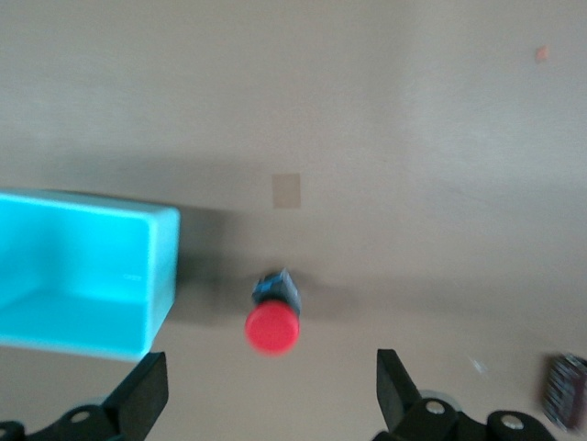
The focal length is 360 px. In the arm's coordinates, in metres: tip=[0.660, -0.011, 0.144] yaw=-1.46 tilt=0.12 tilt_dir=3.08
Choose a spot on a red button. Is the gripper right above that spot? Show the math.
Red button: pixel (271, 326)
Spot straight below the gripper: (288, 259)
Gap right in the image ≈ -0.009 m
Gap up in the image ≈ -0.024 m
Image right, in the arm's axes = (cos(yaw), sin(yaw)) = (cos(-1.46), sin(-1.46)) = (0.111, -0.994)
Image up, in the arm's axes = (-sin(yaw), cos(yaw)) = (0.994, 0.111)
Move = gap right × image right + gap up × image up = -0.009 × (0.111, -0.994) + (-0.024) × (0.994, 0.111) = (-0.025, 0.006) m
Goal = tip + move = (0.660, -0.011) + (-0.025, 0.006) = (0.635, -0.005) m
Distance to move = √((-0.025)² + 0.006²) = 0.026 m
Lined up (within 0.02 m)? 0.026 ≥ 0.02, so no
